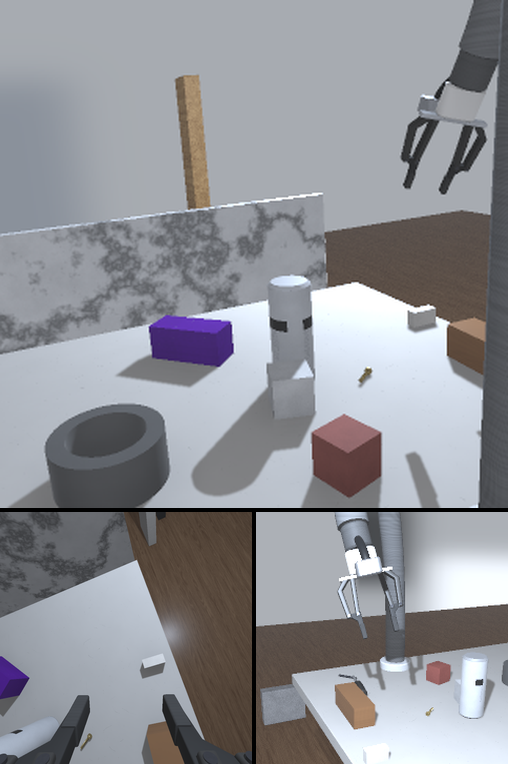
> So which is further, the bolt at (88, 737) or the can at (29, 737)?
the bolt
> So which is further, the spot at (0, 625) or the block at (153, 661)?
the spot at (0, 625)
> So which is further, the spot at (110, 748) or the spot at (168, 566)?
the spot at (168, 566)
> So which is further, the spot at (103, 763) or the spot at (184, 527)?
the spot at (184, 527)
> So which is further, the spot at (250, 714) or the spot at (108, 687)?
the spot at (250, 714)
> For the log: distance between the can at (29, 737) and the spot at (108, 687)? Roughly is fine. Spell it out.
fifteen centimetres
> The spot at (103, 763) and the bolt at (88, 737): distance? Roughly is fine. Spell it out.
six centimetres
